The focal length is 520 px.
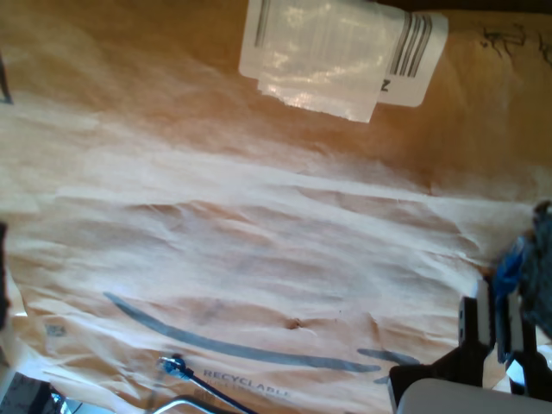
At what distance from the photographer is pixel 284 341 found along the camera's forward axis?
452 millimetres

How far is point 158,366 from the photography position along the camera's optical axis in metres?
0.54

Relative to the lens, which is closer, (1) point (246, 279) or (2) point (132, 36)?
(2) point (132, 36)

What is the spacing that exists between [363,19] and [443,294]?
217 millimetres

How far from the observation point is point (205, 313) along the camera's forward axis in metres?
0.43

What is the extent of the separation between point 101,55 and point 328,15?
9.1 cm

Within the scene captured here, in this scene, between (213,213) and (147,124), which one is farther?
(213,213)

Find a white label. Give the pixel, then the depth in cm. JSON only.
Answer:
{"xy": [341, 52], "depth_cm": 20.3}

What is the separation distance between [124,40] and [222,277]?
21.3cm

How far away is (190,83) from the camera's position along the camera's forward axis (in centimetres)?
21.5

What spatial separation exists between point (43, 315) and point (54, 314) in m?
0.01

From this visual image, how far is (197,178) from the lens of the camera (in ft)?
0.90

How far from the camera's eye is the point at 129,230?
0.35 metres

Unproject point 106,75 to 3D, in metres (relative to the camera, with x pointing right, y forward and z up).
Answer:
(-0.069, 0.217, 0.055)

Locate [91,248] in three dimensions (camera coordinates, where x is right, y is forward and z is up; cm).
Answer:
(-13.1, 38.1, -2.8)

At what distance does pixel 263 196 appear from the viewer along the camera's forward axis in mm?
284

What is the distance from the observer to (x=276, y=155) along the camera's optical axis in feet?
0.79
